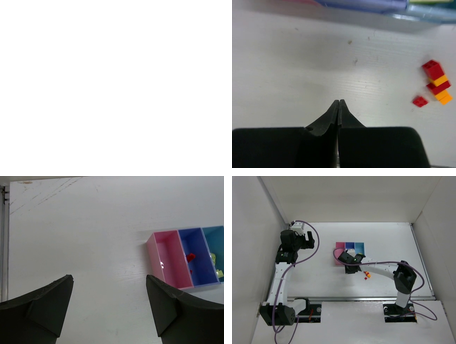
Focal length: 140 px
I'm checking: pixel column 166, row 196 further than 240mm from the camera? Yes.
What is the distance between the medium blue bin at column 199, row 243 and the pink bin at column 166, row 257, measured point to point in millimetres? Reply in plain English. The distance is about 101mm.
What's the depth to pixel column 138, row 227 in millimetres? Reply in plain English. Somewhere near 472mm.
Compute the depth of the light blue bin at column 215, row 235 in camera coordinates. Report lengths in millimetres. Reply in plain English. Depth: 439mm.
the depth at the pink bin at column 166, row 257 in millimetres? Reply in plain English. Depth: 444mm.
